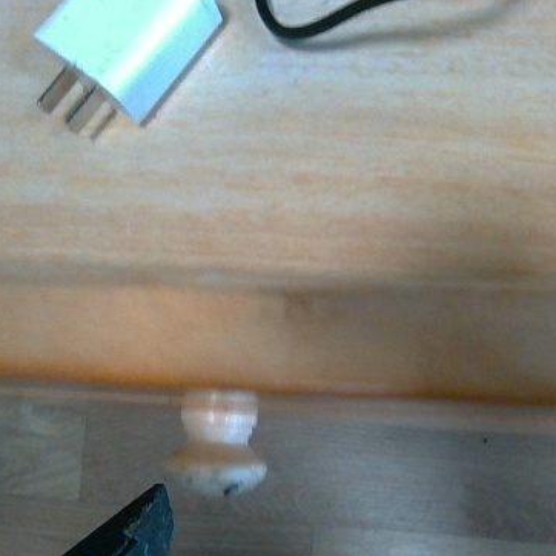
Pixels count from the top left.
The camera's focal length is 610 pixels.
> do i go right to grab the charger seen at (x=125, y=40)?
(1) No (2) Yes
(1)
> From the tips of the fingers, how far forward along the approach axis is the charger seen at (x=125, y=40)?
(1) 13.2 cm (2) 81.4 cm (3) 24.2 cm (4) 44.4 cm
(1)
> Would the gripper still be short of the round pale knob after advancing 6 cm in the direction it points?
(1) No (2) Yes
(1)
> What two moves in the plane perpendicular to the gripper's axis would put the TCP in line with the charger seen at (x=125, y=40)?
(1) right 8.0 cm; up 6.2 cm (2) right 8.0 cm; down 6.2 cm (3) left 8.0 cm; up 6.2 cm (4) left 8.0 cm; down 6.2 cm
(3)
